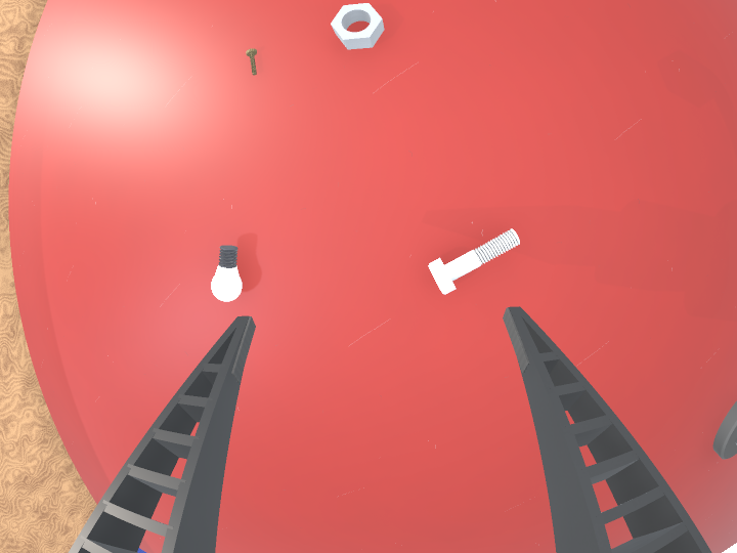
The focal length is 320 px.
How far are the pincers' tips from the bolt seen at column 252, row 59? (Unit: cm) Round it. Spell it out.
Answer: Eighteen centimetres.
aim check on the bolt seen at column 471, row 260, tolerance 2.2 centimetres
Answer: No.
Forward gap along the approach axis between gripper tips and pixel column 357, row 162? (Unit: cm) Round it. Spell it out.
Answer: Ten centimetres.
